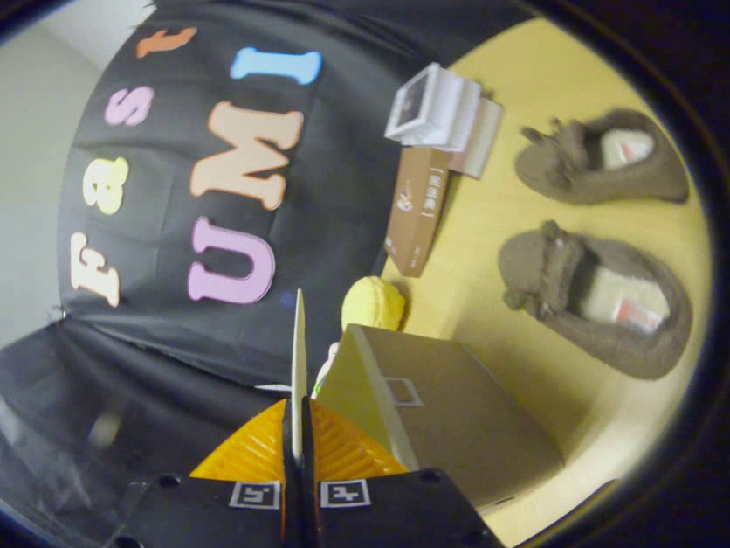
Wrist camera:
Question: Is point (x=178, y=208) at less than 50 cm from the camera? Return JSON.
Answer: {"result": false}

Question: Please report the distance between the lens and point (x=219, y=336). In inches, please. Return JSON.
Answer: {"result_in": 38.7}

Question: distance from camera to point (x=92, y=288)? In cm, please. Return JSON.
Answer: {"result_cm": 83.3}

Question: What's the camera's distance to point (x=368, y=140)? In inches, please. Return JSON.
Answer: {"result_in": 32.7}

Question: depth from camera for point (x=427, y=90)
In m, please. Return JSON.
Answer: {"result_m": 0.416}

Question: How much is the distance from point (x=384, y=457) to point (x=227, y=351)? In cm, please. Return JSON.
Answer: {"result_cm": 109.0}

